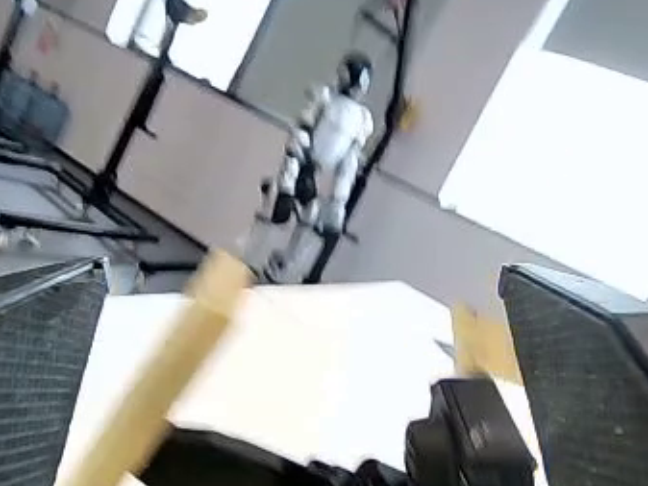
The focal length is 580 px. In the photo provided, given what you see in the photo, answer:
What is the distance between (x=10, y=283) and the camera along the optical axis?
7.6 centimetres

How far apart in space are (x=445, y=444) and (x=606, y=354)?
12.0 cm

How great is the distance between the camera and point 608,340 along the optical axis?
0.068m

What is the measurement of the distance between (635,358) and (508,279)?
0.035m

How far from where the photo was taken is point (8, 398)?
0.232 feet

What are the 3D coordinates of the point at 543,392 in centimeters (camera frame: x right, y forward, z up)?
(3.0, 8.2, -2.1)

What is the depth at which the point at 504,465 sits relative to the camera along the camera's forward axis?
16.3 cm

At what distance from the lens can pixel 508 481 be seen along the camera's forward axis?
0.162 meters

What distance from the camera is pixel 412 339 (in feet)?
3.411

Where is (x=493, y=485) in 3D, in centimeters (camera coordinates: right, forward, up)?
(4.6, 16.1, -6.5)

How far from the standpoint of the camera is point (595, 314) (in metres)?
0.071

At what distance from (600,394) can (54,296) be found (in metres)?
0.072

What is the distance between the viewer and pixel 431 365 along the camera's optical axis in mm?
944

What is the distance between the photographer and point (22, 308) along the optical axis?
2.82 inches

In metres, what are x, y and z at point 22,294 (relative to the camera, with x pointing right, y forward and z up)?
(-0.038, 0.073, -0.006)
